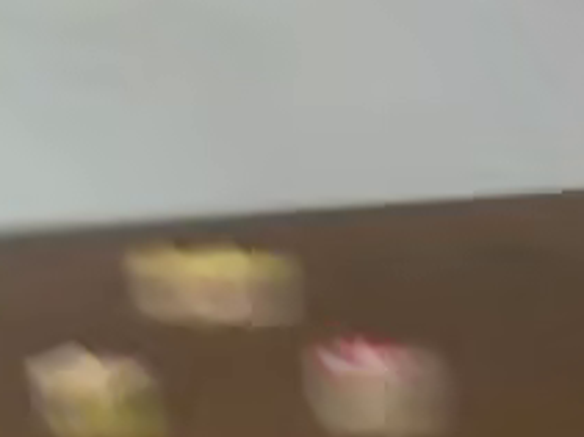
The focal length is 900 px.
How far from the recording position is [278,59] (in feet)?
1.890

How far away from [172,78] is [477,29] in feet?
0.610

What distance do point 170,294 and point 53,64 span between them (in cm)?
19.4

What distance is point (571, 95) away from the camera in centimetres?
58.2

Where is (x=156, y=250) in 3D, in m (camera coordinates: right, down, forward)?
(-0.091, 0.021, 0.592)

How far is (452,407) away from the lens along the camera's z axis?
425 mm

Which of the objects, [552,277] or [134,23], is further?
[134,23]

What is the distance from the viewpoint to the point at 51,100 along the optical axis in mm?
595

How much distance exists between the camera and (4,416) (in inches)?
17.15

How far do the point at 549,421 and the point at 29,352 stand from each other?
26.7cm

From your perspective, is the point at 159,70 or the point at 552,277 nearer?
the point at 552,277

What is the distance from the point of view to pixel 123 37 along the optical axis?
0.574 meters

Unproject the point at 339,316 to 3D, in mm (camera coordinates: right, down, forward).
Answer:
(23, 54, 501)

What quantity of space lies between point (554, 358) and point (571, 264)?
0.096m

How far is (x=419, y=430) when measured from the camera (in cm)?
41.1

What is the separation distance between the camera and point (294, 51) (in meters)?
0.573

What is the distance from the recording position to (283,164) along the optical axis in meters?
0.605

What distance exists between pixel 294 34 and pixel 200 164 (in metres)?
0.107

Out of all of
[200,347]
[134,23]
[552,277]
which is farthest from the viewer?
[134,23]

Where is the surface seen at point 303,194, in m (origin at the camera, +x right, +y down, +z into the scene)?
(0.005, -0.015, 0.615)

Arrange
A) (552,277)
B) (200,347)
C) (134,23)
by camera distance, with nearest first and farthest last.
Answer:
(200,347)
(552,277)
(134,23)

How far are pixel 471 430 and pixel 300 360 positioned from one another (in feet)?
0.306

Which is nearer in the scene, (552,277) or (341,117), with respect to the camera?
(552,277)
